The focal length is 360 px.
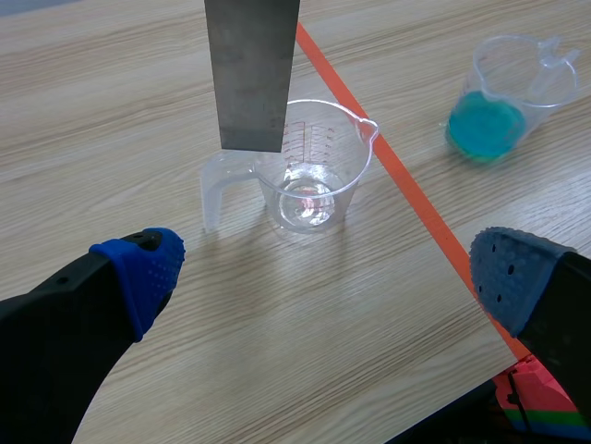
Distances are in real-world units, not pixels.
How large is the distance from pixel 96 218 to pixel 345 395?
0.262 m

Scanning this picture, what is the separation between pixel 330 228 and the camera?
0.334 m

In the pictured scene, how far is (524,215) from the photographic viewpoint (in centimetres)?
35.1

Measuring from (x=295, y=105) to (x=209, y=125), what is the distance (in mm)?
132

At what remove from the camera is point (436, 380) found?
0.922 feet

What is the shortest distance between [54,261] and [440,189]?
14.15 inches

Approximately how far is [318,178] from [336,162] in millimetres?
32

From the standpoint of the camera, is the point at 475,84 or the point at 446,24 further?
the point at 446,24

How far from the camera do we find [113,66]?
1.351ft

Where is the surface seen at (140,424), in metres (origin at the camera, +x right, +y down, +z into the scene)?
(-0.113, 0.140, 0.257)

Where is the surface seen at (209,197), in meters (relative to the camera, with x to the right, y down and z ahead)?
(-0.082, -0.029, 0.332)

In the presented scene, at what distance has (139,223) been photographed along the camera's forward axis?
32.7 centimetres

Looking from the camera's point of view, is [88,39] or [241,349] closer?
[241,349]

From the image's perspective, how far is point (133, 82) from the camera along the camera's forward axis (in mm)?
402

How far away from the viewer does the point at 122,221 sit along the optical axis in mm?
326

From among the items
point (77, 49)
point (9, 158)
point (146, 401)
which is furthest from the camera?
point (77, 49)

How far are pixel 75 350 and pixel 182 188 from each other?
28.6 cm

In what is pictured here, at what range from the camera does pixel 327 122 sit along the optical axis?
293mm

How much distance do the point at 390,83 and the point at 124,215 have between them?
12.69 inches

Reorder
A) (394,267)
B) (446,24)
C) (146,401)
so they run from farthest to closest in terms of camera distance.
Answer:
(446,24), (394,267), (146,401)

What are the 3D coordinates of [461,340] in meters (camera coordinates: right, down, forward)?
(0.133, 0.092, 0.295)

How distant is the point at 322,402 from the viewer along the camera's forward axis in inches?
10.63

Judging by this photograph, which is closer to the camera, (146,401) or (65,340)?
(65,340)
